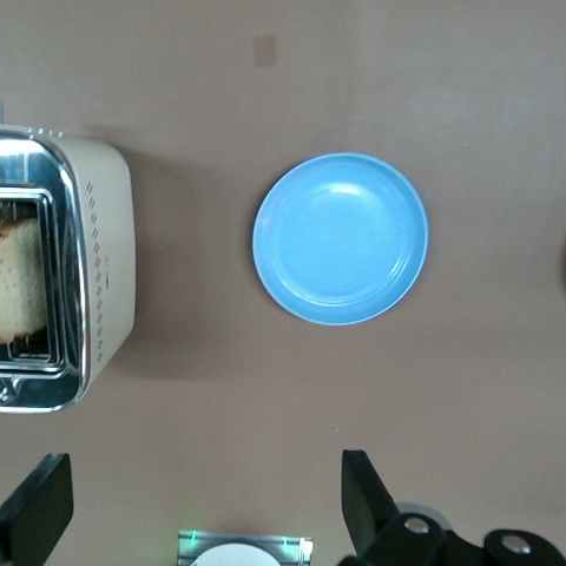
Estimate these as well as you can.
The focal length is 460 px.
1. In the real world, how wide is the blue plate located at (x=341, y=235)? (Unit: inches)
7.8
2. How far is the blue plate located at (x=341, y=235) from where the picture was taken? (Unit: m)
0.534
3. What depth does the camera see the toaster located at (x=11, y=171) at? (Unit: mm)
356
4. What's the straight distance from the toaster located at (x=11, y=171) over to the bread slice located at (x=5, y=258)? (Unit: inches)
2.7
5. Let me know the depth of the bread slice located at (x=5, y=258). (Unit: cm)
36.3
